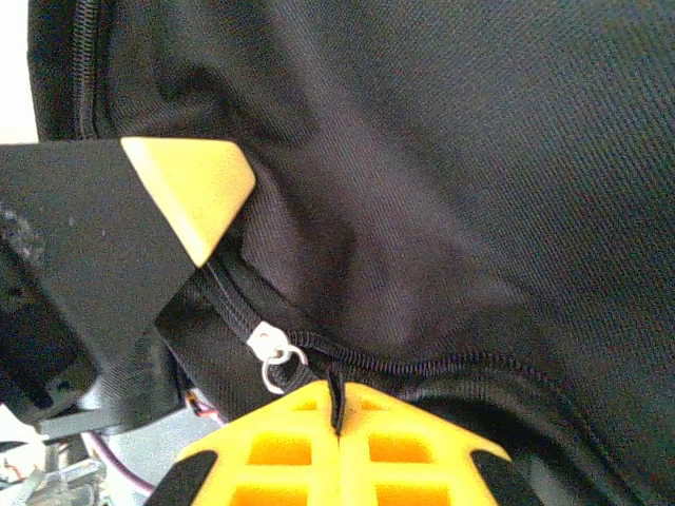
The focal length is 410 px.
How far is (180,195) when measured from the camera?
0.104 metres

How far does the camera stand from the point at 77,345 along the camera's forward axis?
88mm

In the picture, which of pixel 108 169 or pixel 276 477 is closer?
pixel 276 477

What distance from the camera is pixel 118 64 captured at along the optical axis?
137 mm

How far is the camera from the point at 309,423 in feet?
0.237

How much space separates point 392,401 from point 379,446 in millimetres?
11

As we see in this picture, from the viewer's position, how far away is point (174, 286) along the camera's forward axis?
102 millimetres

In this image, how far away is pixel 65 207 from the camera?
8.9cm

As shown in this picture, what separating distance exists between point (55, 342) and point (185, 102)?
0.085m

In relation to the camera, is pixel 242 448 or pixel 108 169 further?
pixel 108 169

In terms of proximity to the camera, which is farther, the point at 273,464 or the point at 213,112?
the point at 213,112

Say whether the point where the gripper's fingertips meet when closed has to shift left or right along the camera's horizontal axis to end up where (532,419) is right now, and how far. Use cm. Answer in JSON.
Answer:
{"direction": "right", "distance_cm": 4.9}

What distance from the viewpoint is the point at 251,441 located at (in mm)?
68

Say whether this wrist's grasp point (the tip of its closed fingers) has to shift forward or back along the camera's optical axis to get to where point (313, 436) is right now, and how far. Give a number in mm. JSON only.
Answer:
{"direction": "back", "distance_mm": 24}

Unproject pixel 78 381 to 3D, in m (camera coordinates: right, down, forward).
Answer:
(-0.056, 0.028, 0.088)

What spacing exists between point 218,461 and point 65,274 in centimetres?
5.5

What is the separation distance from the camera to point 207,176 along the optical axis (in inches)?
4.44

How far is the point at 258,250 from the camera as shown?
13.1 centimetres

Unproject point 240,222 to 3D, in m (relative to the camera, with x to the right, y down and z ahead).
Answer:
(-0.032, -0.009, 0.132)

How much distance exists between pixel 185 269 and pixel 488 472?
0.081m

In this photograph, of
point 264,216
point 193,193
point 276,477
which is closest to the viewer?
point 276,477

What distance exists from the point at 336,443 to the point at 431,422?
18 mm

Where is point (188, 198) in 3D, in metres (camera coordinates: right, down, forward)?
(-0.039, -0.013, 0.106)

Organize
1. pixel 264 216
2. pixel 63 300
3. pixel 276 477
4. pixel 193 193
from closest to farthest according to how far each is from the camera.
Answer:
pixel 276 477
pixel 63 300
pixel 193 193
pixel 264 216

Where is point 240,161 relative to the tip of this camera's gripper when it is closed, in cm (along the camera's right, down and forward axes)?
(-3.1, -6.2, 3.1)

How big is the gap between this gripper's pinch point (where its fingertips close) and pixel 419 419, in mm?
25
